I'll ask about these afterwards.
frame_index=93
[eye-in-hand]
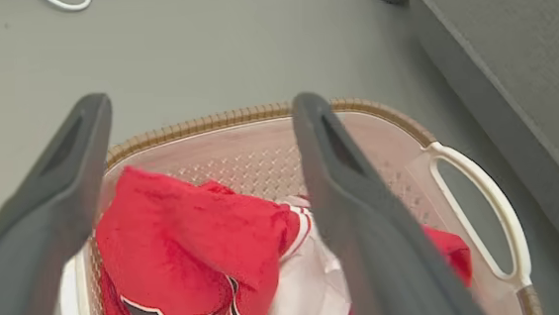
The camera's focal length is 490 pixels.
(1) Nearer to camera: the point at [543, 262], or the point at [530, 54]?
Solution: point at [530, 54]
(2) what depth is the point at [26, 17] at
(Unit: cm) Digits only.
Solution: 57.6
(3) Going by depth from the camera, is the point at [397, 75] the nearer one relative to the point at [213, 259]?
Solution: No.
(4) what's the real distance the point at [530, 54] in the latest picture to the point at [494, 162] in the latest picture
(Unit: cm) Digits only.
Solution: 18.5
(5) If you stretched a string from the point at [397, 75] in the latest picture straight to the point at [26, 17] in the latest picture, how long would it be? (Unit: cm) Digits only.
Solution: 50.2
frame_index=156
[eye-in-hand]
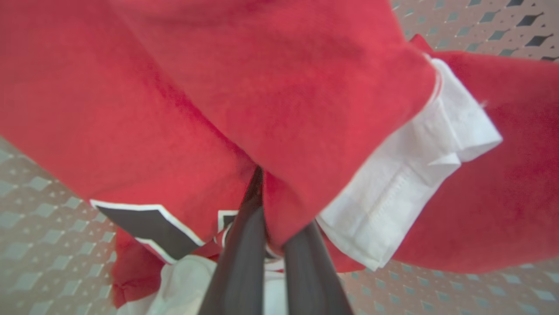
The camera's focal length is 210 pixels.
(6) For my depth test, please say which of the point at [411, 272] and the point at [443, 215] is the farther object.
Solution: point at [411, 272]
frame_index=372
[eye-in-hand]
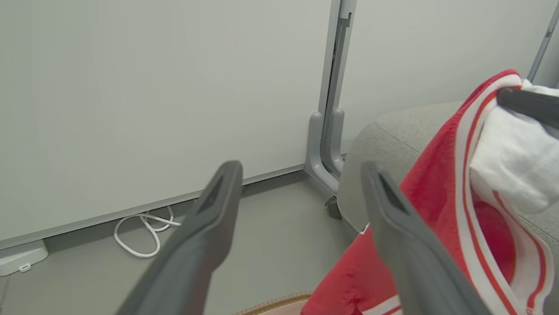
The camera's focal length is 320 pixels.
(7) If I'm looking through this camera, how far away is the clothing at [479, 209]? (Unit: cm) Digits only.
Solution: 16.4
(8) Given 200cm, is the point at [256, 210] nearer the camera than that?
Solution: Yes.
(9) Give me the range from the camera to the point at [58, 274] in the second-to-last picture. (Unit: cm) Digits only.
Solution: 9.0
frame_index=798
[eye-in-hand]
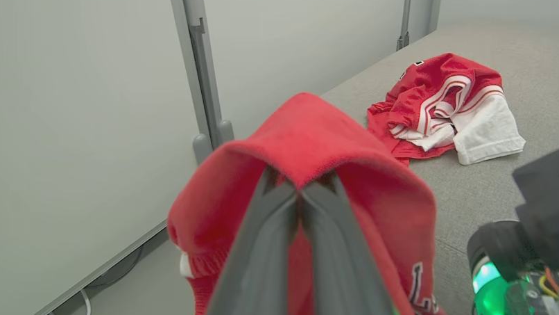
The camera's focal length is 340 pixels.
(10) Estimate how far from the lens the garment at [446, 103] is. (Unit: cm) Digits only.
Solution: 48.1
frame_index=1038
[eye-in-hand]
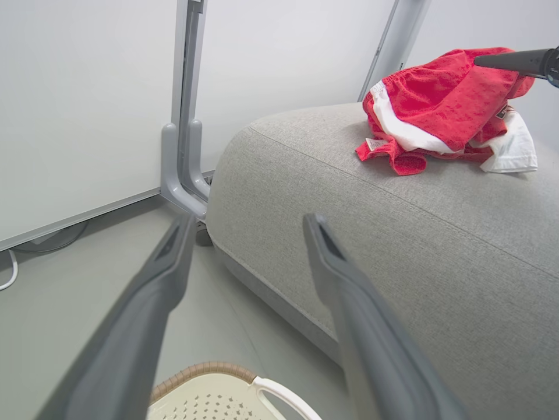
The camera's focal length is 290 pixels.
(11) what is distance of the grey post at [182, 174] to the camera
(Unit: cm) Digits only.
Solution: 74.2
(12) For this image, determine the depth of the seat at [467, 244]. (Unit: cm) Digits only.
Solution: 29.7
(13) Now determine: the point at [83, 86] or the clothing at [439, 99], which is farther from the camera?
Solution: point at [83, 86]
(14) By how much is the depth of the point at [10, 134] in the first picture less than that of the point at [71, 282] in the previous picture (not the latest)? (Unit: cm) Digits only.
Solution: 21.7
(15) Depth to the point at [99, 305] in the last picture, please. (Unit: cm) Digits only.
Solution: 48.6
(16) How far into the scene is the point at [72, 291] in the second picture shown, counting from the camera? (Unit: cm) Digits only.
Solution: 9.3
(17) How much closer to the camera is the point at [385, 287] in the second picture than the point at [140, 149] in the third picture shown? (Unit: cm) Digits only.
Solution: 53.9
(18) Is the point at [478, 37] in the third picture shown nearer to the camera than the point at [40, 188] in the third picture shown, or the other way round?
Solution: point at [40, 188] in the third picture shown
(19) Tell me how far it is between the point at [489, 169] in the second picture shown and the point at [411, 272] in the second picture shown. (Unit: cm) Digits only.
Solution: 11.1
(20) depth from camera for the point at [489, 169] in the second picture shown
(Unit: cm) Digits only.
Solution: 8.7
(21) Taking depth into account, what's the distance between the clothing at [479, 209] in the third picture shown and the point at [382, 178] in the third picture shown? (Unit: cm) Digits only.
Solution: 11.7
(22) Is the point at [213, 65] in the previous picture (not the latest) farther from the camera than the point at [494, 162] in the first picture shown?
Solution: Yes.
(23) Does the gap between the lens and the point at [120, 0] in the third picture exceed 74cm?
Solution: No.
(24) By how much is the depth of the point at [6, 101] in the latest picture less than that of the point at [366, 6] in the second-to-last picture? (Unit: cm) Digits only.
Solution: 80.2
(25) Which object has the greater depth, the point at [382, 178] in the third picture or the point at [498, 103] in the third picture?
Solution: point at [498, 103] in the third picture
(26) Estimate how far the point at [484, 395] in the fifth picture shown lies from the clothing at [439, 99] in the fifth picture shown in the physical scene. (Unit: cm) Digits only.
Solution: 33.3
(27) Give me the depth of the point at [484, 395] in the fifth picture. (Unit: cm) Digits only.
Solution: 30.4
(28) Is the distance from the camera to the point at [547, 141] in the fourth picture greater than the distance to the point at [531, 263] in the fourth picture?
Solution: Yes.
